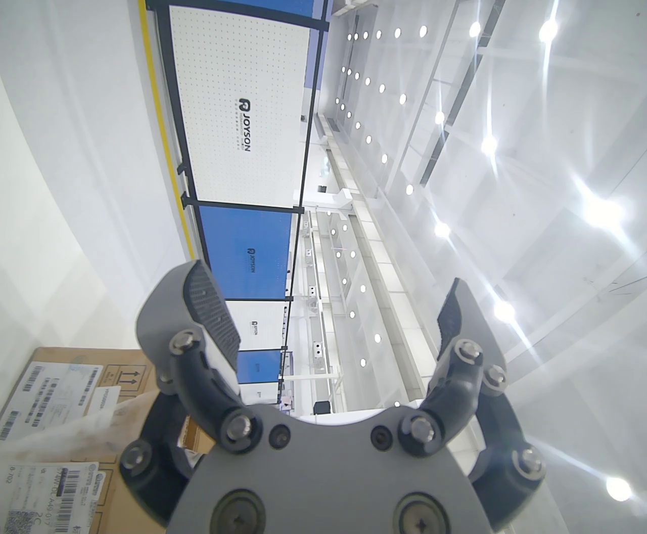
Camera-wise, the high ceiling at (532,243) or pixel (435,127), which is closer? high ceiling at (532,243)
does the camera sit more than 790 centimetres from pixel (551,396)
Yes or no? No
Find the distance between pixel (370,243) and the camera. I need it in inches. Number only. 271.9
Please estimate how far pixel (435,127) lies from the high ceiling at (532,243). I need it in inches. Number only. 127.7
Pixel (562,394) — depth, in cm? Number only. 339.2
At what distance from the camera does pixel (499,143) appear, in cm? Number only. 409.2
